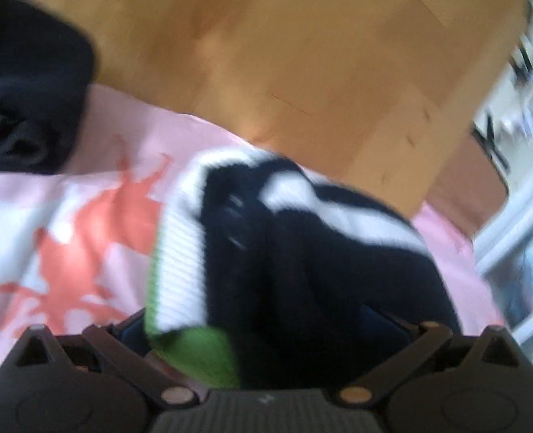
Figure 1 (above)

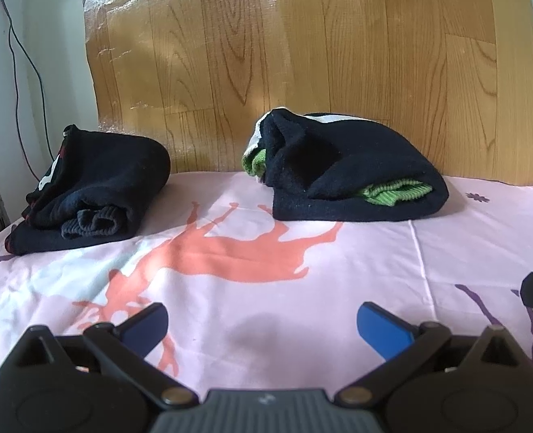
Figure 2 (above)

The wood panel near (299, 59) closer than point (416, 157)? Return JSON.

{"result": false}

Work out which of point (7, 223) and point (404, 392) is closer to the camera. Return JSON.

{"result": "point (404, 392)"}

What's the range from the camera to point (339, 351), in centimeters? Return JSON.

{"result_cm": 14.9}

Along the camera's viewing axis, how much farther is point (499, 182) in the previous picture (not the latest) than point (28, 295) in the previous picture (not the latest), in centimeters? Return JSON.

{"result_cm": 45.1}

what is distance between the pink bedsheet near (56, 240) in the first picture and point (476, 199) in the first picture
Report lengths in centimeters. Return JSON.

{"result_cm": 75.2}

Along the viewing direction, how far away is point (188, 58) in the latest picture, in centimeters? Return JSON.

{"result_cm": 42.8}

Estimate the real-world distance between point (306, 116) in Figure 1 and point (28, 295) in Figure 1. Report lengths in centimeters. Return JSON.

{"result_cm": 40.4}

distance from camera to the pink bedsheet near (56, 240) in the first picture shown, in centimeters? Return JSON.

{"result_cm": 13.7}

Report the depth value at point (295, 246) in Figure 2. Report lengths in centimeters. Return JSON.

{"result_cm": 24.4}

